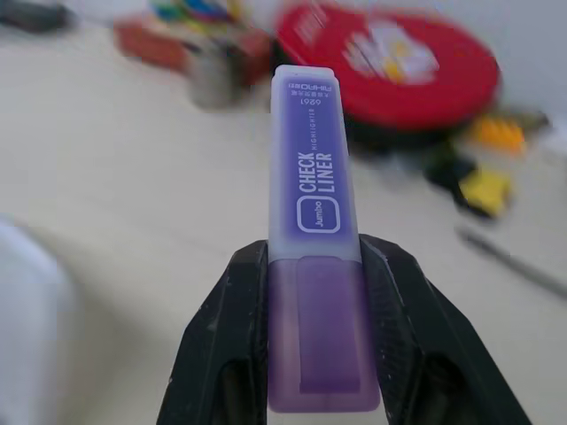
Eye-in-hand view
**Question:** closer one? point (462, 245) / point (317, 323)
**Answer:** Point (317, 323).

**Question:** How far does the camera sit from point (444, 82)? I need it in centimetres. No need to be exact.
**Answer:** About 37 cm.

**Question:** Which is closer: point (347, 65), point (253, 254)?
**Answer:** Point (253, 254).

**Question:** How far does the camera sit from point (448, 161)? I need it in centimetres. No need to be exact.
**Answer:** About 40 cm.

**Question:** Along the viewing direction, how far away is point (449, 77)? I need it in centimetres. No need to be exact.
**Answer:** About 37 cm.

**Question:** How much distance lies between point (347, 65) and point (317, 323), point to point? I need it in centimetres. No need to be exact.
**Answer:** About 35 cm.

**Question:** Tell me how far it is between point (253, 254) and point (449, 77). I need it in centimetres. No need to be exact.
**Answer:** About 38 cm.

